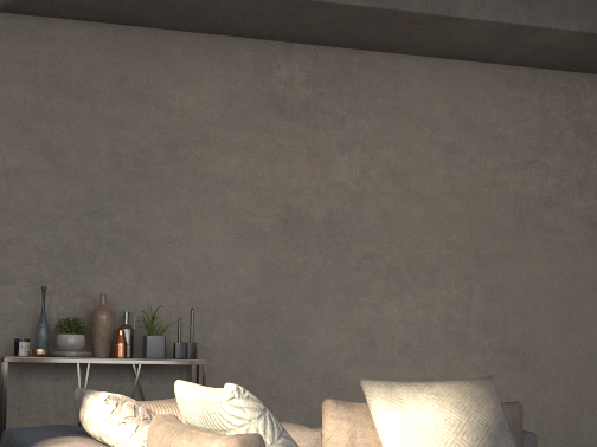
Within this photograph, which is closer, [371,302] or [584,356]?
[371,302]

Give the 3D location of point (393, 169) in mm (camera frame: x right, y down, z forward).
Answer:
(588, -329, 6611)

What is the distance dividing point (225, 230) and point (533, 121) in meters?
2.21

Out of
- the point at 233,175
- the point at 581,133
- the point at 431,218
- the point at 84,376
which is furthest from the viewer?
the point at 581,133

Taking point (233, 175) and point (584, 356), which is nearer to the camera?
point (233, 175)

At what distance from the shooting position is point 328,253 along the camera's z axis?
6401 mm

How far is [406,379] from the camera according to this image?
648cm

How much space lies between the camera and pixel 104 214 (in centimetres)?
597

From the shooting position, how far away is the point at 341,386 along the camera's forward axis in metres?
6.33

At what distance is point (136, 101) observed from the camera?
20.1 feet

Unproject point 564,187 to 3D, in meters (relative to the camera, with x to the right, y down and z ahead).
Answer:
(1.73, -0.23, 7.00)

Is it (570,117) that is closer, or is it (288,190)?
(288,190)

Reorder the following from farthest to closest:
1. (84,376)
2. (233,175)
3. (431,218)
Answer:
(431,218) > (233,175) > (84,376)

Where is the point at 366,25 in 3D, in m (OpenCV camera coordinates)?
(0.38, -1.13, 6.16)

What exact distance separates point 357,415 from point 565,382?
11.6ft

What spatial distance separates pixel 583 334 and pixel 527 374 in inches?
19.2

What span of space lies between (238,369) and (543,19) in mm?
2670

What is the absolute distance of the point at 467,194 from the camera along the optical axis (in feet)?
22.2

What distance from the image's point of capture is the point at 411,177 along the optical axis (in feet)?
21.8

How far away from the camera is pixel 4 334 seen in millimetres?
5703

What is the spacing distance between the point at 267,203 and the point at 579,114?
89.1 inches

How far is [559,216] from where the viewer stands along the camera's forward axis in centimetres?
696

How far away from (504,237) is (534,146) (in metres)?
0.64
